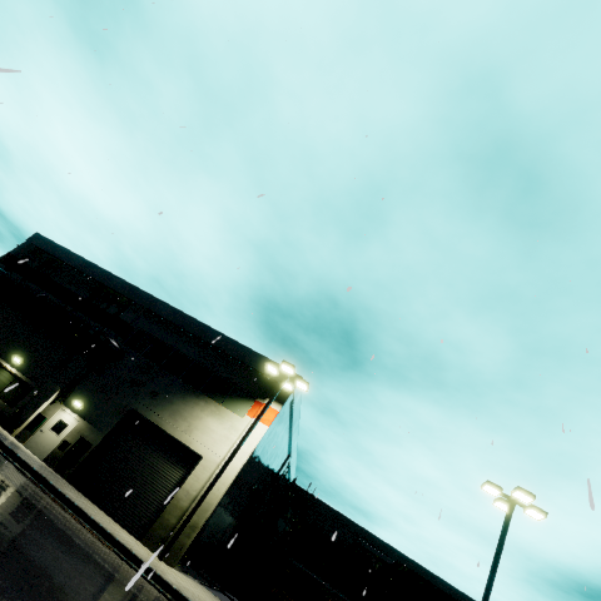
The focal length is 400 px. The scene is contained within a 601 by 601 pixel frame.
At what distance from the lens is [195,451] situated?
1957 cm

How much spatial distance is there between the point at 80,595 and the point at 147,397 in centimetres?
1672

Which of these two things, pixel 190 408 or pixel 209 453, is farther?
pixel 190 408

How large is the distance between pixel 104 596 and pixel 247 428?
14053 millimetres

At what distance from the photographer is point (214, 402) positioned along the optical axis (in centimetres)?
2131

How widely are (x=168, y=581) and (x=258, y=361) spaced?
12749 mm

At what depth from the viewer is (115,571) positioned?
8.81m

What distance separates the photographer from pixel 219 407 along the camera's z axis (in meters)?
21.1

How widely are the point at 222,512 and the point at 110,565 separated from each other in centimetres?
1214

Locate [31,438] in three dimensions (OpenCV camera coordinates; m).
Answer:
(-14.10, 7.35, 19.60)

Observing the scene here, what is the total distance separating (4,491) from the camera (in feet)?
26.4

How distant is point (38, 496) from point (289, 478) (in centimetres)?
2760

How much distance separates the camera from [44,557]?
5867 millimetres

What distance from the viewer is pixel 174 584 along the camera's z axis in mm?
11764

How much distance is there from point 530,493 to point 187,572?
16336mm

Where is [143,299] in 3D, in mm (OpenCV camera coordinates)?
(-10314, 141, 25386)

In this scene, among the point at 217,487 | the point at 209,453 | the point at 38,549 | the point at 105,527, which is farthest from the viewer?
the point at 209,453

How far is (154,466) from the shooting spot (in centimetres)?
1927

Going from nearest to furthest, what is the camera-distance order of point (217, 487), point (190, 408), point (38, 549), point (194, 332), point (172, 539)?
point (38, 549) → point (172, 539) → point (217, 487) → point (190, 408) → point (194, 332)

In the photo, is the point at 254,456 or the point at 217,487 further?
the point at 254,456

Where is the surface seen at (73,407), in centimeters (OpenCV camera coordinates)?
(-1249, 598, 2074)

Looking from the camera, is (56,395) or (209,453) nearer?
(209,453)

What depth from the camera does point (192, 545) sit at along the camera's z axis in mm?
17104
